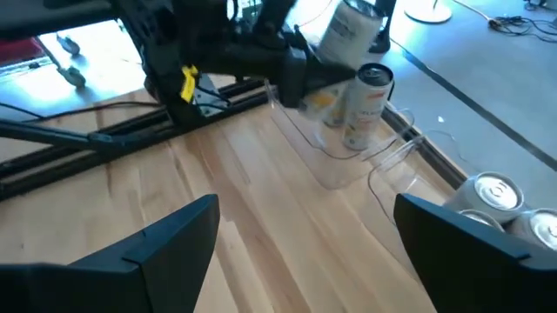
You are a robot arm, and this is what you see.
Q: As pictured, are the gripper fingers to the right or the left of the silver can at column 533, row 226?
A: left
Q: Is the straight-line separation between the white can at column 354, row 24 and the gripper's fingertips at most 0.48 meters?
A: yes
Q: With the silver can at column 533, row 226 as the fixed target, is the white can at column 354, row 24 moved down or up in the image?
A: down
